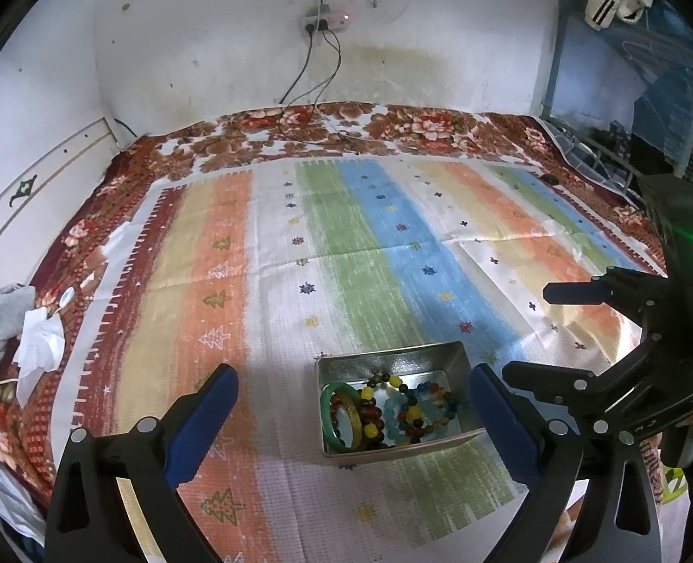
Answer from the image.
In the comparison between the floral blanket located at (x=394, y=126) and the striped cloth located at (x=347, y=241), the closer to the camera is the striped cloth.
Between the spot at (x=285, y=475) and the spot at (x=456, y=502), the one more in the foreground is the spot at (x=456, y=502).
The additional distance from the camera to the spot at (x=438, y=215), beyond the spot at (x=377, y=250), is 89 millimeters.
From the viewpoint of this photo, the spot at (x=473, y=506) is 173 millimeters away.
Measured from the camera, the spot at (x=562, y=289) is 178 millimeters away.
Going straight from the floral blanket located at (x=394, y=126) to the striped cloth located at (x=347, y=241) covers 715 millimeters.
